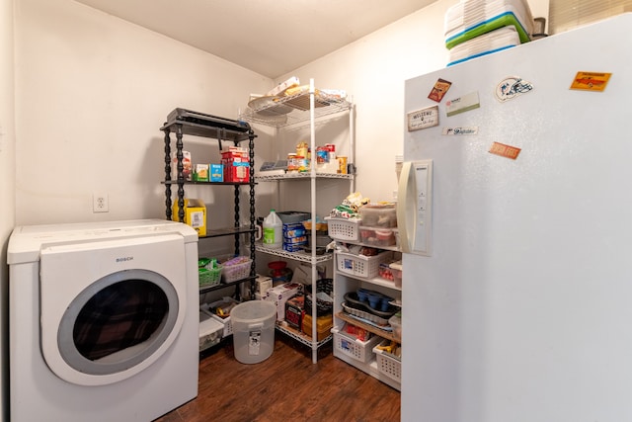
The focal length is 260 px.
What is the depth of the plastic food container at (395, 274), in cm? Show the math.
Endpoints: (394, 261), (401, 288)
Actual span ≈ 14.8 cm
Span in the image = √((401 - 394)² + (288 - 261)²) = 28 px
Depth = focal length · actual span / span in the image = 260 · 14.8 / 28 = 137.4 cm
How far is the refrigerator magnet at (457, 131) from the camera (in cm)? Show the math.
Endpoints: (442, 131), (477, 130)
Actual span ≈ 10.9 cm
Span in the image = √((477 - 442)² + (131 - 130)²) = 35 px
Depth = focal length · actual span / span in the image = 260 · 10.9 / 35 = 81.0 cm
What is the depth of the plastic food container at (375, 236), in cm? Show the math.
Endpoints: (359, 235), (396, 238)
Actual span ≈ 20.7 cm
Span in the image = √((396 - 359)² + (238 - 235)²) = 37 px
Depth = focal length · actual span / span in the image = 260 · 20.7 / 37 = 145.5 cm
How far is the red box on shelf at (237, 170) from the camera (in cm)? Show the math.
Endpoints: (223, 171), (249, 171)
Actual span ≈ 18.9 cm
Span in the image = 249 - 223 = 26 px
Depth = focal length · actual span / span in the image = 260 · 18.9 / 26 = 189.0 cm
